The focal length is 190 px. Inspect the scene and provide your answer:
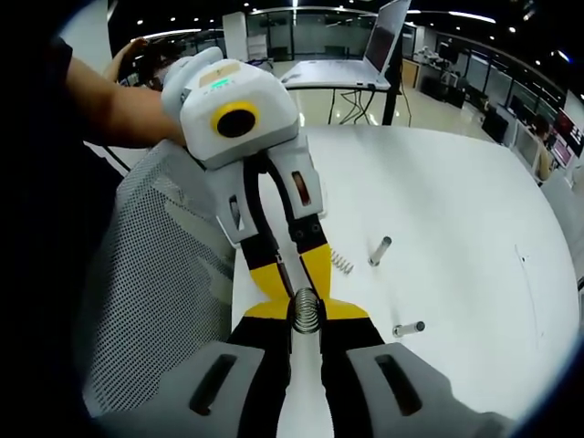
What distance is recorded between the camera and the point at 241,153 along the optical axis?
5.00 inches

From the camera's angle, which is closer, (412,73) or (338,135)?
(338,135)

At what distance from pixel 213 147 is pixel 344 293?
0.217 metres

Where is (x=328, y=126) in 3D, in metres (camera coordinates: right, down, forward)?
(0.080, -0.252, 0.496)

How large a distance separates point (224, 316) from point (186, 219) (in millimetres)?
149

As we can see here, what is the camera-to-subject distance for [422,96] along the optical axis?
10.679 feet

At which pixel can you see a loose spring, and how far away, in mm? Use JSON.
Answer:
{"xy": [340, 262], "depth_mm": 255}

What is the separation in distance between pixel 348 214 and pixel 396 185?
0.427ft

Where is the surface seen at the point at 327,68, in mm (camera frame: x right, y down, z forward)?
(79, -421, 431)

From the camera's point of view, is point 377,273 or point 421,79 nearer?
point 377,273

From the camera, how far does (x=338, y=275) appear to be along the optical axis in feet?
0.805

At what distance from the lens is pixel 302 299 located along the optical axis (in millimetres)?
119

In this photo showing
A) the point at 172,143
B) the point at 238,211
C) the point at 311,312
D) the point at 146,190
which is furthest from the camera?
the point at 172,143

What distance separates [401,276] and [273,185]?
266 mm

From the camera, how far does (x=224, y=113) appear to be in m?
0.084

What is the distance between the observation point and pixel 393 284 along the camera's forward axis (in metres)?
0.229

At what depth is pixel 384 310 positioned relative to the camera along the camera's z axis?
0.208 metres

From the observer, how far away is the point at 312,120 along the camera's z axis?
2066mm
